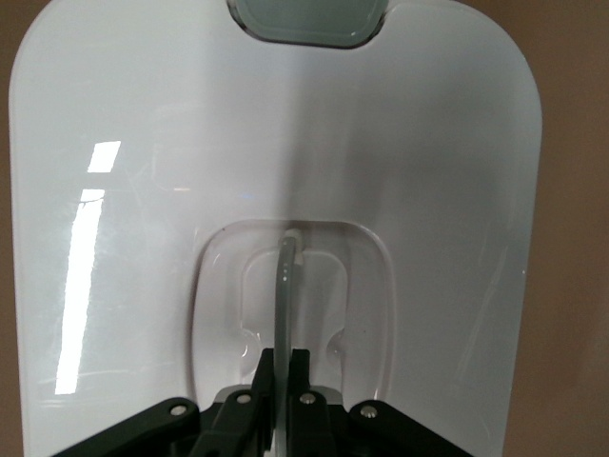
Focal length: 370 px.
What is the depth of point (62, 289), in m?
0.177
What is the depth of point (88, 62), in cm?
15.9
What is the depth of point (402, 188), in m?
0.193
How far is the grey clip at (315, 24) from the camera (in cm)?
17.1
